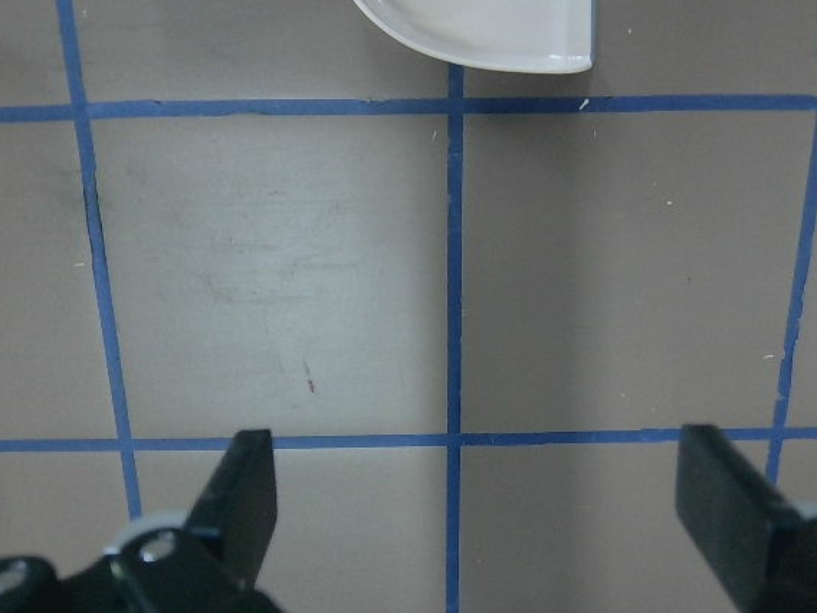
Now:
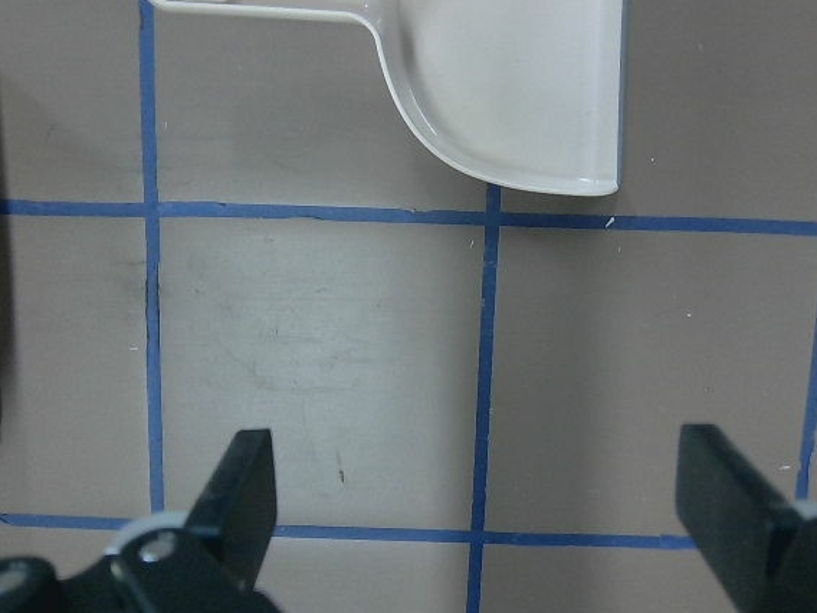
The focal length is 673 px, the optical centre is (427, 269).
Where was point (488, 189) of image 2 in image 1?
[449, 71]
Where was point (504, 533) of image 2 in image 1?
[481, 434]
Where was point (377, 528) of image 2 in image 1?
[351, 436]
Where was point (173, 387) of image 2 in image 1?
[125, 304]
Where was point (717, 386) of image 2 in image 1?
[698, 276]
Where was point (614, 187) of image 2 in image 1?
[588, 63]
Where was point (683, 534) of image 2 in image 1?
[664, 427]
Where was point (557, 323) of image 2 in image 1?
[529, 217]
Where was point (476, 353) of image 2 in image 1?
[445, 253]
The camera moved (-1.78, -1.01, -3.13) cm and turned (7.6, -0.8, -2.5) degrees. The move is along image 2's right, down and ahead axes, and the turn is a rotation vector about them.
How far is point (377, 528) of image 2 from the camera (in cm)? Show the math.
Same point in image 1: (351, 436)
Lens distortion: small
With the camera's turn undone = (351, 436) rotated by (-7.6, 0.8, 2.5) degrees = (348, 531)
Disparity in x = 348 - 377 = -29 px
Pixels from centre = 348 - 427 = -79 px
Depth = (focal length * move right - pixels from centre * move ahead) / disparity = (673 * (-1.78) - (-79) * (-3.13)) / (-29) = (-1197.94 - 247.27) / (-29) = -1445.21 / (-29) = 49.8 cm
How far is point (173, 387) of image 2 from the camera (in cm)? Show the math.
Same point in image 1: (125, 304)
Lens distortion: small
With the camera's turn undone = (125, 304) rotated by (-7.6, 0.8, 2.5) degrees = (129, 381)
Disparity in x = 129 - 173 = -44 px
Pixels from centre = 129 - 427 = -298 px
Depth = (focal length * move right - pixels from centre * move ahead) / disparity = (673 * (-1.78) - (-298) * (-3.13)) / (-44) = (-1197.94 - 932.74) / (-44) = -2130.68 / (-44) = 48.4 cm
